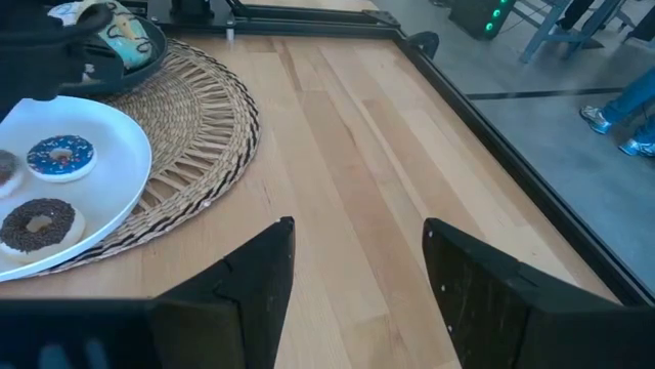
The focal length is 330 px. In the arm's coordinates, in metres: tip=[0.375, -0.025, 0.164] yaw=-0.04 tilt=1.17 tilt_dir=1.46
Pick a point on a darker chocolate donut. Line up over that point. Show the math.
Darker chocolate donut: pixel (38, 224)
Going straight down, the gripper lands: below the picture
Error right in the picture ≈ -0.203 m
Error up in the picture ≈ 0.086 m
Picture right, in the arm's axes = (cos(yaw), sin(yaw)) = (cos(-0.04), sin(-0.04)) = (0.999, -0.040)
Picture up, in the arm's axes = (-sin(yaw), cos(yaw)) = (0.040, 0.999)
Move = error right × picture right + error up × picture up = -0.203 × (0.999, -0.040) + 0.086 × (0.040, 0.999) = (-0.199, 0.094) m
Goal = tip + move = (0.375, -0.025) + (-0.199, 0.094) = (0.176, 0.069) m
Distance to move = √((-0.199)² + 0.094²) = 0.220 m
Already lined up (within 0.02 m)? 0.220 ≥ 0.02, so no
